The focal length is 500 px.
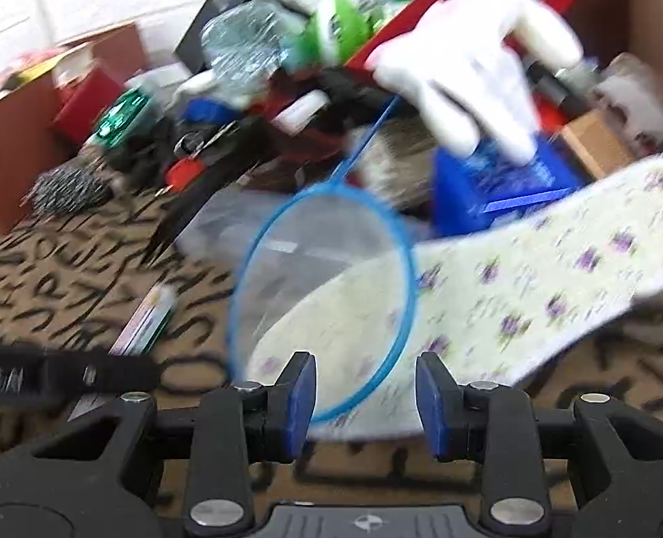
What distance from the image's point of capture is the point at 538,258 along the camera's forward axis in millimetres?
190

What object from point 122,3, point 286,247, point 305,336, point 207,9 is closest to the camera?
point 305,336

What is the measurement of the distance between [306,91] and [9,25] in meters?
0.638

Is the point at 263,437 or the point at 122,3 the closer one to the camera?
the point at 263,437

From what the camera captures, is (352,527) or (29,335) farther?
(29,335)

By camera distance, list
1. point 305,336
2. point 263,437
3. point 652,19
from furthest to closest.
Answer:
point 652,19 → point 305,336 → point 263,437

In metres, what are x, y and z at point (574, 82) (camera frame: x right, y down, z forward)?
(0.148, -0.113, 0.273)

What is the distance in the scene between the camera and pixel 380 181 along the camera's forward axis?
26.7 centimetres

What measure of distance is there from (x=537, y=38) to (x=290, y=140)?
0.140 meters

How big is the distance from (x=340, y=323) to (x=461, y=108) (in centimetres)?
10.4

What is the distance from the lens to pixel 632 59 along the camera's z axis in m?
0.324

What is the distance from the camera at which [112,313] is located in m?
0.274

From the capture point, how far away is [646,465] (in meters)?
0.060

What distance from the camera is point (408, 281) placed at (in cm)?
17.6

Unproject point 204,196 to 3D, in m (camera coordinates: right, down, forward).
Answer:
(-0.070, -0.039, 0.275)

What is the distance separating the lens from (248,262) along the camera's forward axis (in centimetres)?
23.5

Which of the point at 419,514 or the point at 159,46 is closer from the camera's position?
the point at 419,514

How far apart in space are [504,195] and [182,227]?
170 mm

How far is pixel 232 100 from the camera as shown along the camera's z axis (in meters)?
0.414

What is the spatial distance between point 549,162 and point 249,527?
8.02 inches

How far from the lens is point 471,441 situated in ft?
0.288

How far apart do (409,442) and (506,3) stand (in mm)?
217

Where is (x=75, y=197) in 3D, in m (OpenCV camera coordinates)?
(-0.210, -0.056, 0.379)
